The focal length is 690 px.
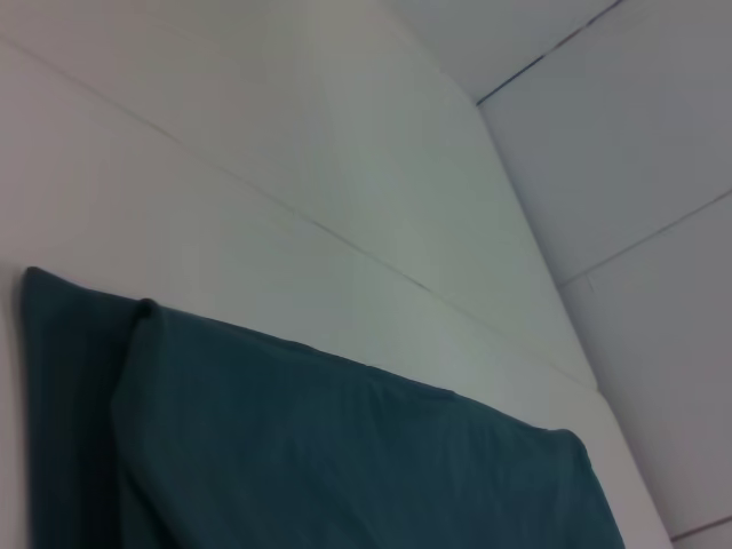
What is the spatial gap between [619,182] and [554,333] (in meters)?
0.30

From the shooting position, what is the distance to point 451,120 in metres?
1.03

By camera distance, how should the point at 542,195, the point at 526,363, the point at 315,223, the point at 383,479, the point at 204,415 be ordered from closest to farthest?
the point at 204,415
the point at 383,479
the point at 315,223
the point at 526,363
the point at 542,195

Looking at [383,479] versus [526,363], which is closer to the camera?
[383,479]

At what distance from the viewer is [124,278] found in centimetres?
32.5

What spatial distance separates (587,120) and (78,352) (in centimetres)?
99.4

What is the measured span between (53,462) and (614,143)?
1.00m

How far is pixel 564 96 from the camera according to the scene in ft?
3.76

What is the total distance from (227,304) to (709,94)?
2.929 ft

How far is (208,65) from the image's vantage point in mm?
504

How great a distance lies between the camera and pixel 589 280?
1.04m

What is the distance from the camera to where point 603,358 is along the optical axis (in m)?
0.99

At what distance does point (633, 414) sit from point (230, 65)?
2.347ft

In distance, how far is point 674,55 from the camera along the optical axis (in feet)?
3.44

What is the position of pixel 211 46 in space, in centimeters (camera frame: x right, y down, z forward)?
(-10.9, -17.3, 52.2)

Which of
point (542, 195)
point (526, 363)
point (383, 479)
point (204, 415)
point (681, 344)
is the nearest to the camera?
point (204, 415)

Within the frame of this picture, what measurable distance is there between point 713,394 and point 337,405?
0.69 m

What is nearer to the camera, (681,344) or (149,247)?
(149,247)

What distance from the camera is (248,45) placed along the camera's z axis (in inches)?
22.77

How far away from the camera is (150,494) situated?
0.27 metres

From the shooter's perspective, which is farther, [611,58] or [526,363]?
[611,58]

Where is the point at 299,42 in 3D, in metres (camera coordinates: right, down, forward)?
(-0.057, -0.229, 0.677)

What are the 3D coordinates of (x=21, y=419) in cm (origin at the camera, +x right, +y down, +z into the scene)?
(-12.0, 5.0, 25.1)
